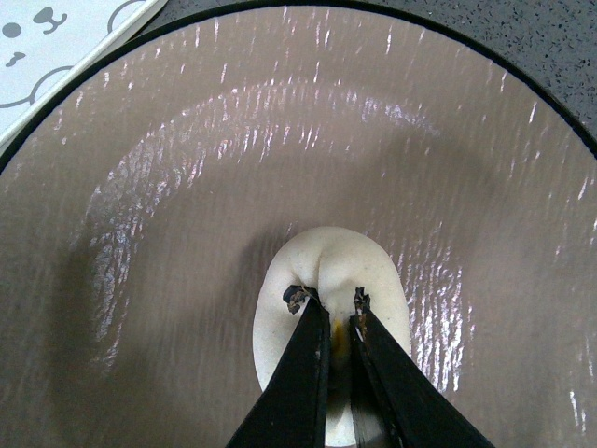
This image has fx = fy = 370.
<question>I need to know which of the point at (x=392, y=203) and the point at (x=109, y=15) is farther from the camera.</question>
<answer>point at (x=109, y=15)</answer>
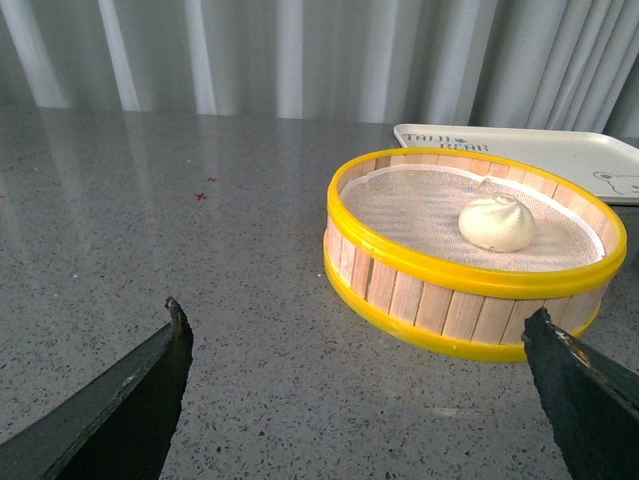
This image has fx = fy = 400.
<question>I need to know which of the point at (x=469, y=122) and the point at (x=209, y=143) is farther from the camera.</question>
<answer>point at (x=469, y=122)</answer>
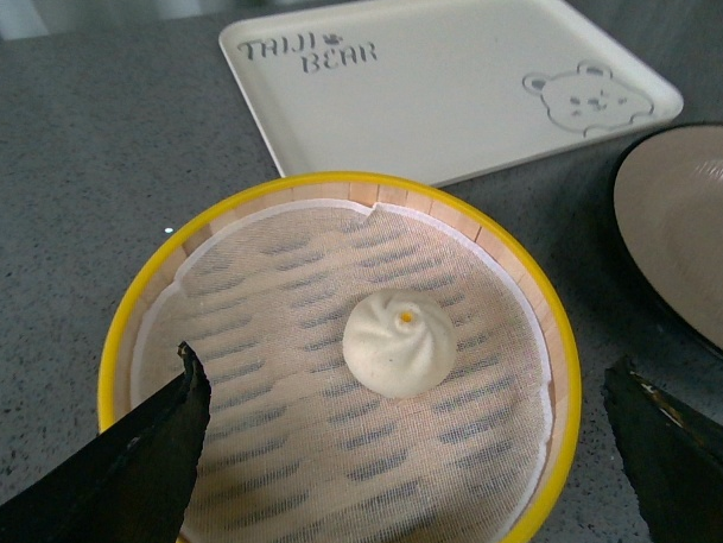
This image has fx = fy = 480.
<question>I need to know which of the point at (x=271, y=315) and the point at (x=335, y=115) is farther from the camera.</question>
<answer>point at (x=335, y=115)</answer>
